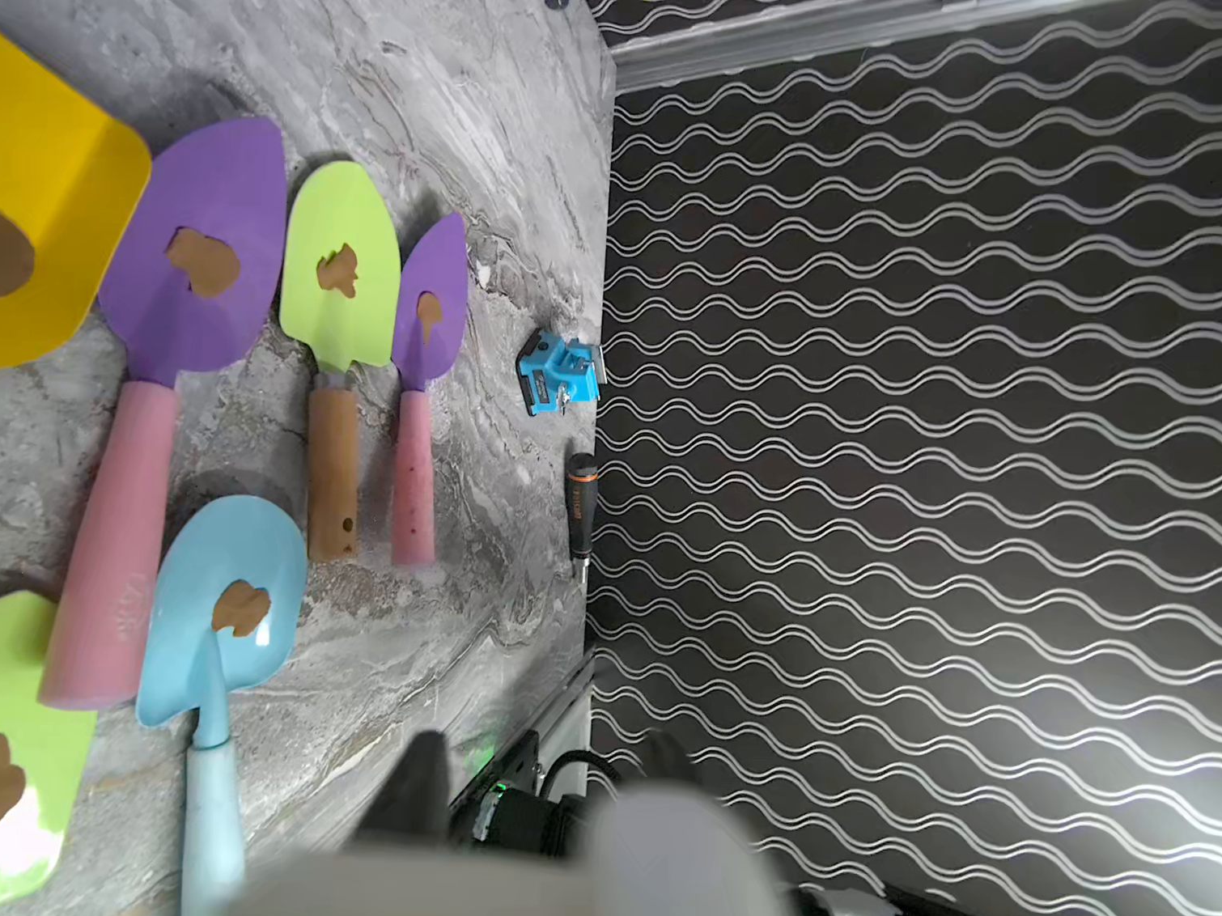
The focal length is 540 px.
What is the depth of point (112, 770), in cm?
20.8
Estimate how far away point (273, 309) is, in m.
0.26
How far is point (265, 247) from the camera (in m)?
0.24
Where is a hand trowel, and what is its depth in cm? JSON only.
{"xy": [341, 244], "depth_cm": 28.9}
